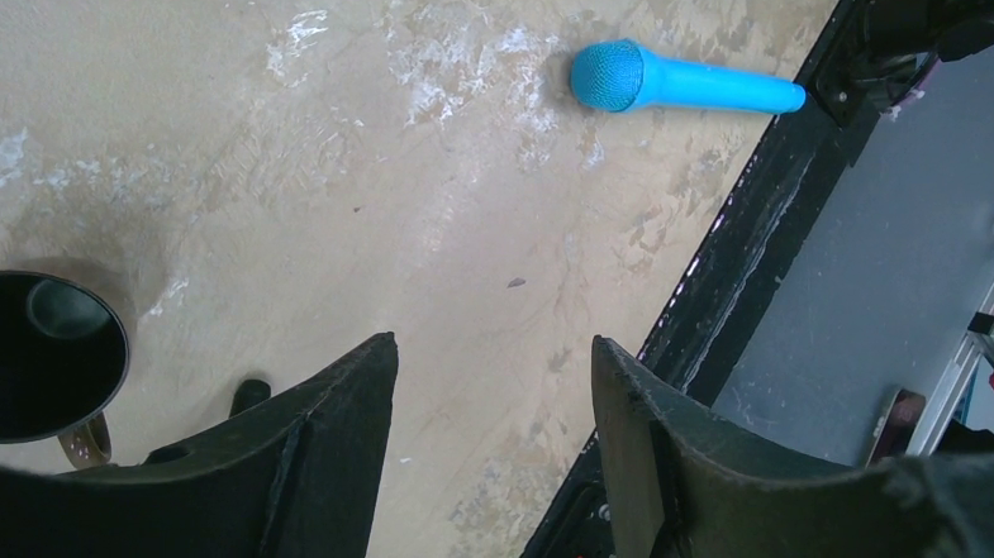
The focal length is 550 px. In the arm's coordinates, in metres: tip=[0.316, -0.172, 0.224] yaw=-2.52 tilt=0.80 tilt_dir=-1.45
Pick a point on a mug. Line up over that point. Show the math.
Mug: at (53, 333)
Where the gripper would land: (354, 247)
Error right in the image ≈ -0.148 m
Error up in the image ≈ -0.034 m
Image right, in the arm's axes = (cos(yaw), sin(yaw)) = (cos(-2.52), sin(-2.52)) = (-0.813, -0.582)
Image up, in the arm's axes = (-sin(yaw), cos(yaw)) = (0.582, -0.813)
Move = error right * image right + error up * image up = -0.148 * (-0.813, -0.582) + (-0.034) * (0.582, -0.813) = (0.101, 0.114) m
Target = tip + move = (0.316, -0.172) + (0.101, 0.114) = (0.417, -0.058) m
Length of the move = sqrt(0.101^2 + 0.114^2) = 0.152 m
Lined up before moving (within 0.02 m)? 0.152 >= 0.02, so no
